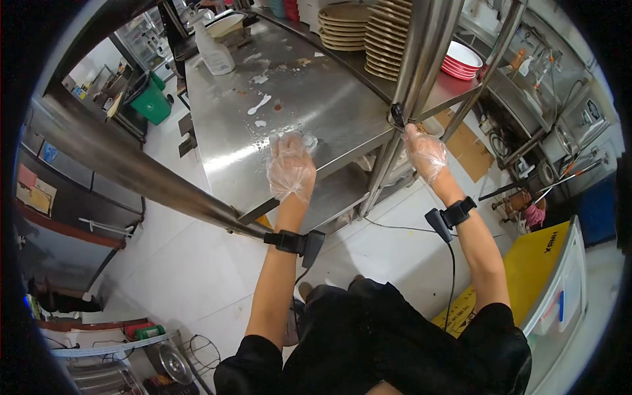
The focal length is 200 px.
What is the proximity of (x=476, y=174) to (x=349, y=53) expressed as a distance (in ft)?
5.390

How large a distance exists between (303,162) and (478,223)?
13.16 inches

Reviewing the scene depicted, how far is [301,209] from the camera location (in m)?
0.366

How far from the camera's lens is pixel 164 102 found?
1.673 m

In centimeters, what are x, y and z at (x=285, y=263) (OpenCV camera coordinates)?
(-6.2, 10.2, 33.3)

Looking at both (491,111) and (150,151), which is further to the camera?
(150,151)

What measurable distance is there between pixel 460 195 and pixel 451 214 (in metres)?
0.040

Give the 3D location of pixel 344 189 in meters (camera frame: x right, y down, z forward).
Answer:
(0.101, -0.062, 0.879)

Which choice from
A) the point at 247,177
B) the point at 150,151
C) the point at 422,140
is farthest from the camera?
the point at 150,151

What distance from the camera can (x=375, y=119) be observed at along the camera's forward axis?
16.43 inches

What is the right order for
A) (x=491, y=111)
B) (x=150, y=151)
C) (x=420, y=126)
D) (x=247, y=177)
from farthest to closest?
(x=150, y=151) → (x=491, y=111) → (x=420, y=126) → (x=247, y=177)

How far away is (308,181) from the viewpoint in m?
0.364

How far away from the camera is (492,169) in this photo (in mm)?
1405

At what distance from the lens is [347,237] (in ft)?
4.369

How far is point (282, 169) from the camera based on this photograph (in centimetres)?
34.8

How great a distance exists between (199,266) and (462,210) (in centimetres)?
175.2

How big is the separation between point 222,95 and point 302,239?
1.646 ft

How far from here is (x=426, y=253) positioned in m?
1.346

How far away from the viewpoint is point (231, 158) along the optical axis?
0.431 meters

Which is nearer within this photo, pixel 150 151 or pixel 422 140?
pixel 422 140

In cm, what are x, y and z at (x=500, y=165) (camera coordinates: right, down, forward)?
(181.1, -38.7, 140.9)

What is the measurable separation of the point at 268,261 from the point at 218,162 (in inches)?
10.57

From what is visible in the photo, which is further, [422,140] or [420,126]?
[420,126]
